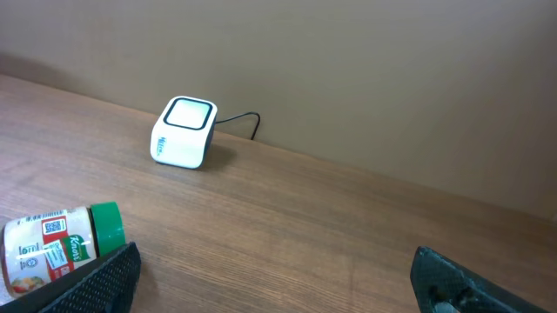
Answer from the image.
[request] Is the white barcode scanner at [184, 125] less than 90 cm from the gripper's fingertips? (yes/no)
[reply] yes
[request] How much approach distance remains between the fingertips and the green lid at [105, 212]? (in cm) Roughly is fine.
[reply] 14 cm or so.
[request] need to line the fingers up with the green lid at [105, 212], which way, left or right?
[reply] Should be left.
